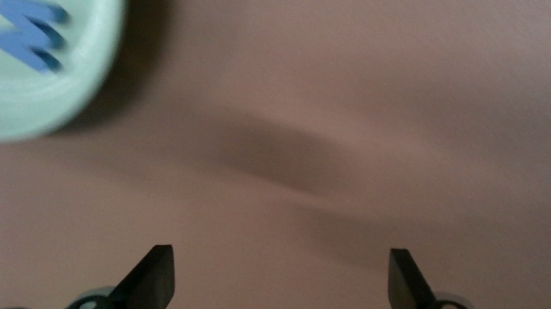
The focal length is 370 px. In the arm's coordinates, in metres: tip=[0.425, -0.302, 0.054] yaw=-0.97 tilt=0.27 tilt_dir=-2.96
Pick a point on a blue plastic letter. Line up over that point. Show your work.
Blue plastic letter: pixel (33, 35)
Spot straight below the gripper: (299, 197)
Error right in the image ~ -0.139 m
Error up in the image ~ 0.099 m
Image right, in the arm's axes = (cos(yaw), sin(yaw)) = (cos(-0.97), sin(-0.97)) = (0.565, -0.825)
Image up, in the arm's axes = (-sin(yaw), cos(yaw)) = (0.825, 0.565)
Move = error right * image right + error up * image up = -0.139 * (0.565, -0.825) + 0.099 * (0.825, 0.565) = (0.003, 0.171) m
Goal = tip + move = (0.425, -0.302) + (0.003, 0.171) = (0.428, -0.131) m
Distance to move = sqrt(0.003**2 + 0.171**2) = 0.171 m
Lined up before moving (within 0.02 m)? 0.171 >= 0.02, so no
